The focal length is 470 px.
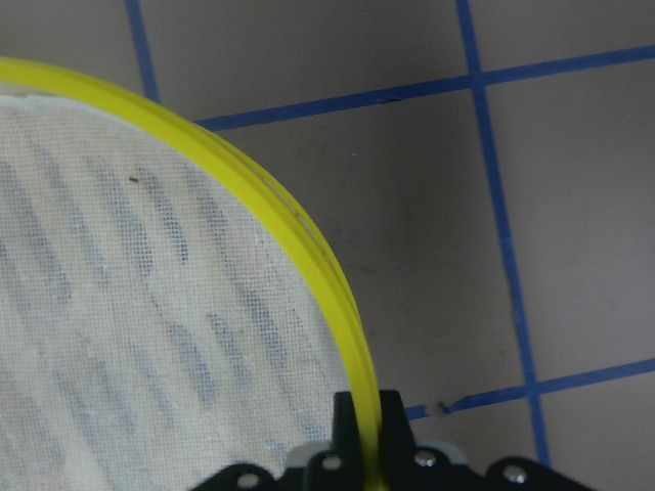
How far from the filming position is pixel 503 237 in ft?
1.173

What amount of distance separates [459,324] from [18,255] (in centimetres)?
28.4

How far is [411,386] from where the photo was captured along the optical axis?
1.178ft

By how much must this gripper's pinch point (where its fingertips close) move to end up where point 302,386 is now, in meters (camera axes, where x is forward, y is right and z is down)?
(0.025, -0.023, -0.004)

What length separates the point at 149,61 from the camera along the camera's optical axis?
1.120 ft

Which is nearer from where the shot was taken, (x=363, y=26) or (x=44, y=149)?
(x=44, y=149)

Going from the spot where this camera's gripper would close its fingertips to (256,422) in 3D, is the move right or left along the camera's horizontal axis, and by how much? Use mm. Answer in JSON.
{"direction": "left", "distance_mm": 44}

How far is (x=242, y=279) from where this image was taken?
188mm

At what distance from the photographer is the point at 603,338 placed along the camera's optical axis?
0.364 metres

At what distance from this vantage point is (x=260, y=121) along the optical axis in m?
0.346

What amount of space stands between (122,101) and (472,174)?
0.276 metres

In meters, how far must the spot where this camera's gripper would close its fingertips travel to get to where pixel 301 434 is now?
0.060

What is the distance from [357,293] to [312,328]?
0.575 feet

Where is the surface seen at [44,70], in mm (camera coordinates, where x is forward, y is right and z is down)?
(145, -89, -53)

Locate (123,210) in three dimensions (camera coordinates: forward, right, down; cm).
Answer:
(19.5, -8.7, -1.3)

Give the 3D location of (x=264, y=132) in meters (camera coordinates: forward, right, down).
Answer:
(0.347, -0.051, -0.081)

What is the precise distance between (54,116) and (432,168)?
0.818 feet

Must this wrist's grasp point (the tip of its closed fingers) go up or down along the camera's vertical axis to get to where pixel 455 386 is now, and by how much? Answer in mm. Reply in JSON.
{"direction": "down", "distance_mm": 50}

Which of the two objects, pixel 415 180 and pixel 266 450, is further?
pixel 415 180

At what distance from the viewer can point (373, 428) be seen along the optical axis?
5.29 inches

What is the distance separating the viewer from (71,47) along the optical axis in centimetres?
33.8

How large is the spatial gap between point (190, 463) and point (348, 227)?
19.2 centimetres

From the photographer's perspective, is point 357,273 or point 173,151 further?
point 357,273

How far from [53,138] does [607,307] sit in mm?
378

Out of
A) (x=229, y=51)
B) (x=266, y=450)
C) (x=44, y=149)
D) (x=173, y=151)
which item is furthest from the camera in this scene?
(x=229, y=51)

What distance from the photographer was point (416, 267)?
356 millimetres

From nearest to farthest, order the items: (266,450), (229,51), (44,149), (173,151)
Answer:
1. (173,151)
2. (44,149)
3. (266,450)
4. (229,51)
